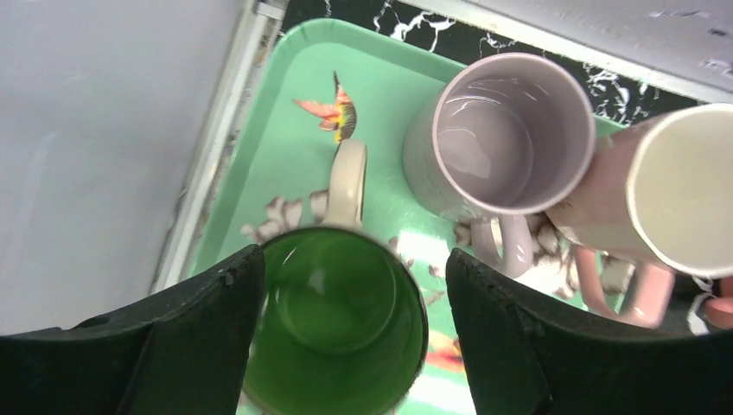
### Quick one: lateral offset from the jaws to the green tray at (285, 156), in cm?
5.5 centimeters to the left

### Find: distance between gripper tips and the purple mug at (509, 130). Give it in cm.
19.0 centimeters

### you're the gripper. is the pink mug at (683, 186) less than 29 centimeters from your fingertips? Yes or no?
yes

